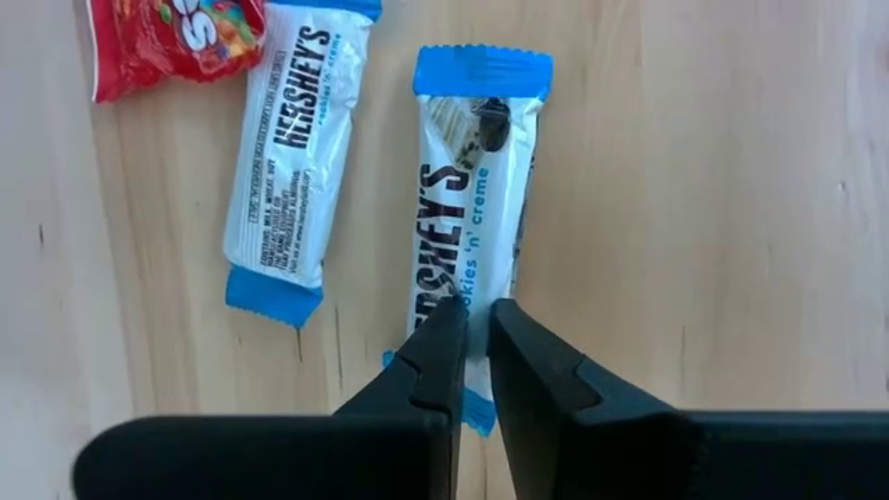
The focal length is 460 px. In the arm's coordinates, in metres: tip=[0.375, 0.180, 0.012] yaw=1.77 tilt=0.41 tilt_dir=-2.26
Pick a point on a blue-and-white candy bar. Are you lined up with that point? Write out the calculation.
Blue-and-white candy bar: pixel (471, 209)
Spot straight below the gripper: (493, 315)
Gap right in the image ~ -0.003 m
Gap up in the image ~ 0.027 m
Image right, in the arm's axes = (cos(yaw), sin(yaw)) = (cos(1.77), sin(1.77)) = (-0.198, 0.980)
Image up, in the arm's axes = (-sin(yaw), cos(yaw)) = (-0.980, -0.198)
Move = gap right * image right + gap up * image up = -0.003 * (-0.198, 0.980) + 0.027 * (-0.980, -0.198) = (-0.026, -0.008) m
Goal = tip + move = (0.375, 0.180) + (-0.026, -0.008) = (0.349, 0.172) m
Distance to move = sqrt((-0.026)**2 + (-0.008)**2) = 0.027 m
Lined up (within 0.02 m)? 0.027 >= 0.02, so no
